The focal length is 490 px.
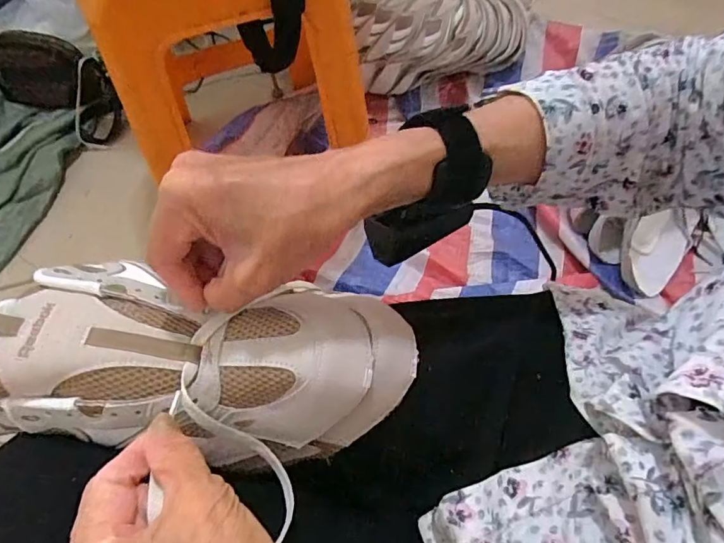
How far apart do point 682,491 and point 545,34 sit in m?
1.085

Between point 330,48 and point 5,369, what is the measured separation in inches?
20.17

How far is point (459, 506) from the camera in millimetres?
258

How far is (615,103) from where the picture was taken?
28.0 centimetres

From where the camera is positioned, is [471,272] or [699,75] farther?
[471,272]

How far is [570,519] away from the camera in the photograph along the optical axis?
0.814ft

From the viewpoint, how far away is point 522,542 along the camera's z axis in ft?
0.876

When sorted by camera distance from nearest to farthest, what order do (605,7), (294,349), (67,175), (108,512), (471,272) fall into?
1. (108,512)
2. (294,349)
3. (471,272)
4. (67,175)
5. (605,7)

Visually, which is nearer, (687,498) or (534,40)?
(687,498)

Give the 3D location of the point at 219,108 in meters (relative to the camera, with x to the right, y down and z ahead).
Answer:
(-0.304, -0.346, 1.018)

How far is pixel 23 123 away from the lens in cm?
92.7

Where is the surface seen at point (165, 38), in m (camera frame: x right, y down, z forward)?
(-0.214, -0.253, 0.516)

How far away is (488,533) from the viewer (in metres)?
0.253

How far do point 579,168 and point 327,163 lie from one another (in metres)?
0.152

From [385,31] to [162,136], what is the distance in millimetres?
484

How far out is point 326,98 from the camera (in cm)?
66.4

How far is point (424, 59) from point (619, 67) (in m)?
0.683

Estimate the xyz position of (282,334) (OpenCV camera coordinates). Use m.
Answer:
(-0.045, 0.036, 0.271)

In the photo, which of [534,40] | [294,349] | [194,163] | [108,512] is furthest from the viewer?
[534,40]

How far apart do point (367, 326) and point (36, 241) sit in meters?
0.804

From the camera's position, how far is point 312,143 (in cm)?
91.4

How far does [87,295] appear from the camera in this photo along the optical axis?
28.1cm

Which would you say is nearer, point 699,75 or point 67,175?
point 699,75
